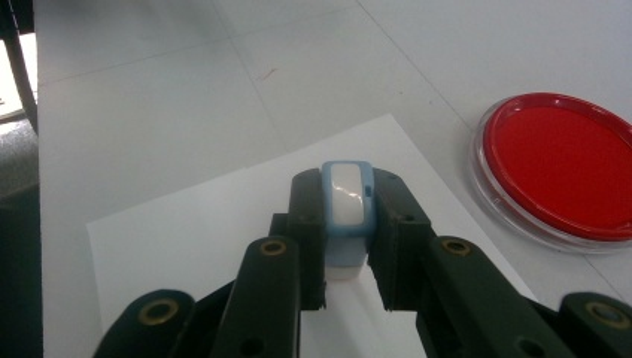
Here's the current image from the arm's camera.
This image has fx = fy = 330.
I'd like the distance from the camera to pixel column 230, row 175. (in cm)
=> 14.8
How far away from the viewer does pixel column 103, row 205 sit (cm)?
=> 13.8
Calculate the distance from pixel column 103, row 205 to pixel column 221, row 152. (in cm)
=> 5.4
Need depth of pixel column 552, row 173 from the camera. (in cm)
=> 13.9
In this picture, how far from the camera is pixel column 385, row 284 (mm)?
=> 80
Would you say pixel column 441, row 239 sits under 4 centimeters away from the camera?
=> No
